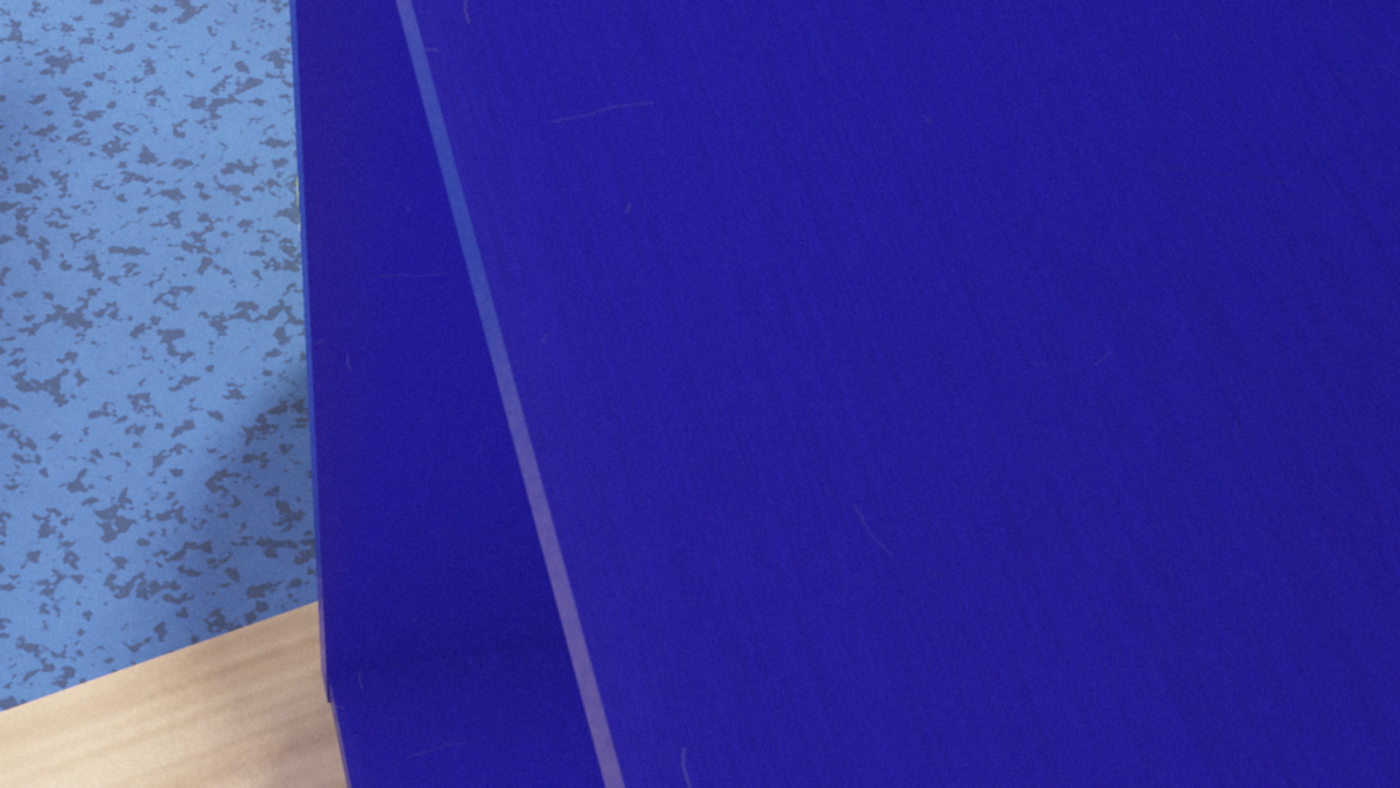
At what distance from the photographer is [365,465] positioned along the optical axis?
0.503 meters

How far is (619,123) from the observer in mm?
302

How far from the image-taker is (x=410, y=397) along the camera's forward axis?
1.622ft

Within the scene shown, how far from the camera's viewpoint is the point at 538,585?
21.07 inches

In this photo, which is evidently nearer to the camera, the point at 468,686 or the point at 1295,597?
the point at 1295,597

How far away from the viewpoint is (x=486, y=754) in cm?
53.0

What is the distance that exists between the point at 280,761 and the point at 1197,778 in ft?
1.009

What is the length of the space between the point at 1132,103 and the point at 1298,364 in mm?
38

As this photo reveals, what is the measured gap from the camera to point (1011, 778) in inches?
9.84

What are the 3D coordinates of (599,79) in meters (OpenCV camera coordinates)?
(-0.010, -0.031, 0.307)

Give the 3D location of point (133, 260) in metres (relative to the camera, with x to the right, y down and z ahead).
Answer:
(-0.113, -0.027, 0.622)

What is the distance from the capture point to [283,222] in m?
0.632

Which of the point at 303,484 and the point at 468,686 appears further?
the point at 303,484

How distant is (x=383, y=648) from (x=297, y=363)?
8.7 centimetres

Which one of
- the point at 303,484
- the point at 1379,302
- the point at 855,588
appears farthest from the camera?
the point at 303,484

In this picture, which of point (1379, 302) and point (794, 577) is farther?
point (1379, 302)

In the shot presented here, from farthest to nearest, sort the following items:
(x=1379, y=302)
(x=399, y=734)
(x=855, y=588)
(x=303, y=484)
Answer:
(x=303, y=484), (x=399, y=734), (x=1379, y=302), (x=855, y=588)

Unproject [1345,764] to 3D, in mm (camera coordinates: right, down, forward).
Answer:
(52, 30, 253)

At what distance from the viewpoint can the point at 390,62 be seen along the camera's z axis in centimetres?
44.4

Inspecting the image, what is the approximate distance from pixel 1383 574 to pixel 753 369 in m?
0.058

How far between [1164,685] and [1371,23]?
0.306 feet

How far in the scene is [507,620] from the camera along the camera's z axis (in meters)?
0.540

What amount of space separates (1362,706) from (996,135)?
2.92 inches
